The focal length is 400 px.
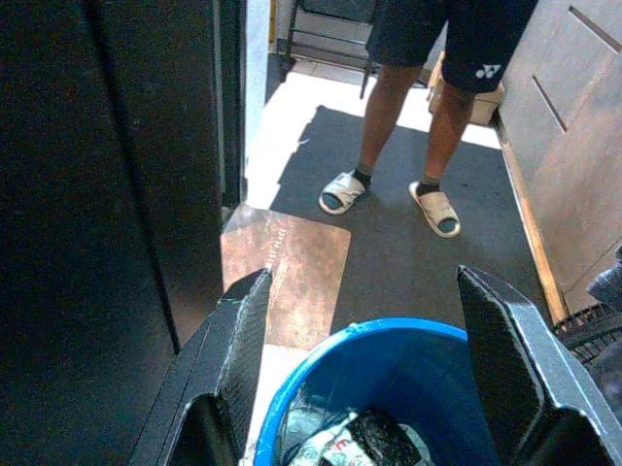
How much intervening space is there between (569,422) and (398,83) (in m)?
1.141

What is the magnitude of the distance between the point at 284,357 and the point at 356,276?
0.322m

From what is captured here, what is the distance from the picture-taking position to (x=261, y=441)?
327 mm

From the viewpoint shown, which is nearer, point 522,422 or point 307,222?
point 522,422

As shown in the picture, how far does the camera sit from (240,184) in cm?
120.8

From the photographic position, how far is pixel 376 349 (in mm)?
467

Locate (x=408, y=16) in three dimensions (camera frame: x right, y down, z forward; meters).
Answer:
(0.231, -0.527, 0.957)

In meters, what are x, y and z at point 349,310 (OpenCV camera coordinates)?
(0.093, 0.202, 1.034)

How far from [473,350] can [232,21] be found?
97.9cm

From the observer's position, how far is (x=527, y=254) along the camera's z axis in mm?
1319

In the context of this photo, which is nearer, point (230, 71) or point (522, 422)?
point (522, 422)

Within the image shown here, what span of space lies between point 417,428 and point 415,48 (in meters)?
0.883

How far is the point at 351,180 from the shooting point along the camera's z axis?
4.327 feet

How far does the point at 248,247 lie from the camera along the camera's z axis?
1.139 meters

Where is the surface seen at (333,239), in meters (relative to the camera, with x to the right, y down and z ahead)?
(0.061, 0.020, 1.207)

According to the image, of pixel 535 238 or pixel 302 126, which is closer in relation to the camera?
pixel 535 238

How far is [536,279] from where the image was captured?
1250 mm

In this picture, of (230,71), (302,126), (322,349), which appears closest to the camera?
(322,349)

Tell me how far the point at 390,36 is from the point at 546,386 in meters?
1.083

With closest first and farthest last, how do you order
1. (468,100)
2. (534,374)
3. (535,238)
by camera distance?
(534,374) → (468,100) → (535,238)

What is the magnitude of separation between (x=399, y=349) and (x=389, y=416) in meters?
0.141

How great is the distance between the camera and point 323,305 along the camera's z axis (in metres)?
1.032

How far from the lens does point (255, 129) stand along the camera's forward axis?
1.218m
